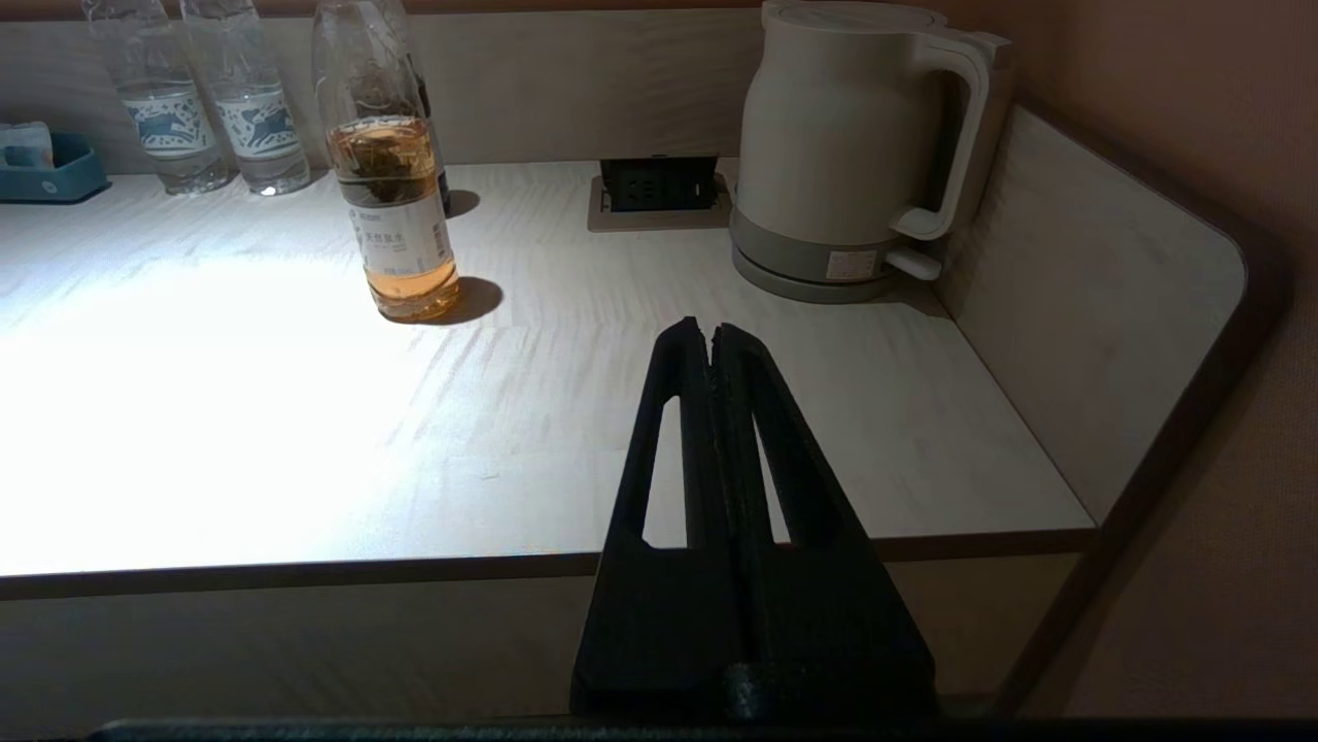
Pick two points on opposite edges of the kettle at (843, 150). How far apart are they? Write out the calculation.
Physical size ≈ 16.8 cm
Opposite edges: (741, 132), (985, 177)
Size in the image = √((985 − 741)² + (177 − 132)²) = 248 px
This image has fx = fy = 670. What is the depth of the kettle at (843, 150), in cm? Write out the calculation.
Distance from the camera = focal length × physical size ÷ size in the image = 670 × 16.8 ÷ 248 = 45.4 cm
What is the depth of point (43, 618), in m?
0.324
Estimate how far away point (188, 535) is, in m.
0.332
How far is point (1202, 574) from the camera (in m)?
0.301
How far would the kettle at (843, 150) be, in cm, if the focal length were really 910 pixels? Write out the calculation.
Distance from the camera = focal length × physical size ÷ size in the image = 910 × 16.8 ÷ 248 = 61.6 cm
